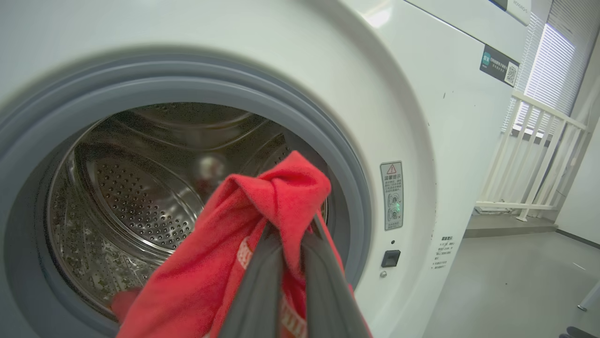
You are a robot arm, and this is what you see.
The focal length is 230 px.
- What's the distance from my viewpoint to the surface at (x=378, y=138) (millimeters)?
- 212 mm
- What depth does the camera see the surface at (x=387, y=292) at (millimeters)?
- 282 mm
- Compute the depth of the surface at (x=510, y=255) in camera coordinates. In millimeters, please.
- 1249 mm
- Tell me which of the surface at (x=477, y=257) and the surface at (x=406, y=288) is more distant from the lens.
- the surface at (x=477, y=257)
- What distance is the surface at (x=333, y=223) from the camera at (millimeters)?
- 249 mm
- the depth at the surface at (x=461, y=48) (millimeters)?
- 199 mm
